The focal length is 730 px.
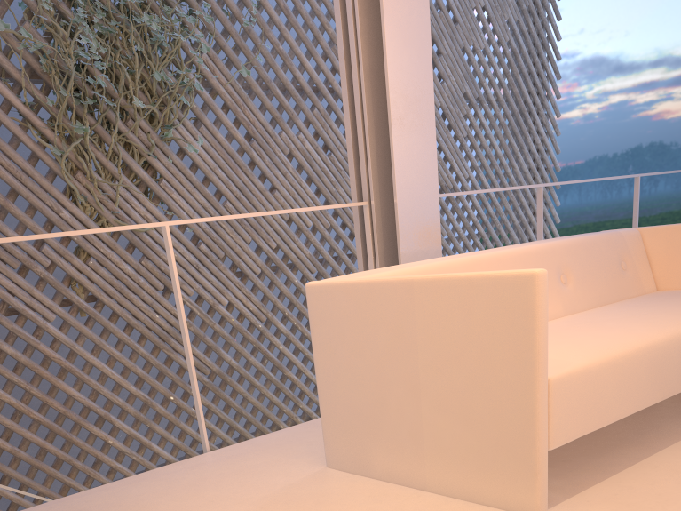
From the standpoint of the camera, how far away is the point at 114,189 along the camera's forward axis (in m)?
3.15

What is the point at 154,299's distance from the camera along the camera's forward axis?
3212 mm

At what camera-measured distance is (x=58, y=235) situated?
1464mm

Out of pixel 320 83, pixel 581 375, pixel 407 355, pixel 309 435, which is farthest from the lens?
pixel 320 83

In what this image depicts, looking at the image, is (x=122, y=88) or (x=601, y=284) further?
(x=122, y=88)

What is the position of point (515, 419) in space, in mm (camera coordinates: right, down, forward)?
(254, 225, 1056)

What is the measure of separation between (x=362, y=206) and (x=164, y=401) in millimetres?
1657

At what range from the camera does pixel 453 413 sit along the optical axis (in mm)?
1145

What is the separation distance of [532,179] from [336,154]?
6.35 feet

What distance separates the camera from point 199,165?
3.46m

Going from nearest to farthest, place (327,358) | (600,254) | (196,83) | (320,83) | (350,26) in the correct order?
(327,358) → (600,254) → (350,26) → (196,83) → (320,83)

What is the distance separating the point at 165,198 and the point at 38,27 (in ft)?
2.28

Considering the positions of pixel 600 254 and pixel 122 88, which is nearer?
pixel 600 254

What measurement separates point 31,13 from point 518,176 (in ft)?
10.8

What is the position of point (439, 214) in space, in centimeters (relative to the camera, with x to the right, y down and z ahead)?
(25, -9, 201)

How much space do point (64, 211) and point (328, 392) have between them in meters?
1.93

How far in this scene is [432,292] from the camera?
3.81 feet

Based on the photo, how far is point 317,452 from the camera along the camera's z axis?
1514 mm

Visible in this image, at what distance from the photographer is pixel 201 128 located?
3.48 meters

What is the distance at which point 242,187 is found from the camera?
11.9ft

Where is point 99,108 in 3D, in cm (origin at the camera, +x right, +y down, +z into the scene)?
(-90, -51, 310)

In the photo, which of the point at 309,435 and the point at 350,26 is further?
the point at 350,26

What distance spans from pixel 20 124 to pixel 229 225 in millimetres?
935
